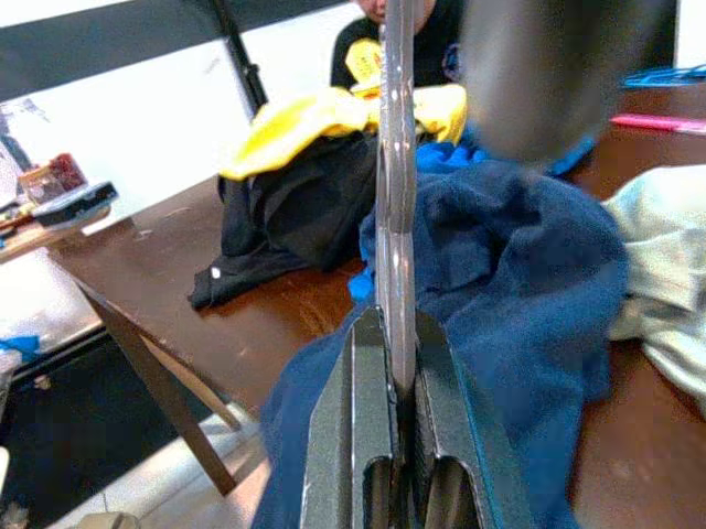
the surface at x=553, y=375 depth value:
18.1 cm.
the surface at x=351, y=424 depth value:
7.1 cm.
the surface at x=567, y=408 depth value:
17.8 cm.
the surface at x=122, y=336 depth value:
84.6 cm.
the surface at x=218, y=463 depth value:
110.6 cm.
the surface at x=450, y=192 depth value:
26.0 cm.
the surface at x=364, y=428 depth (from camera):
7.0 cm.
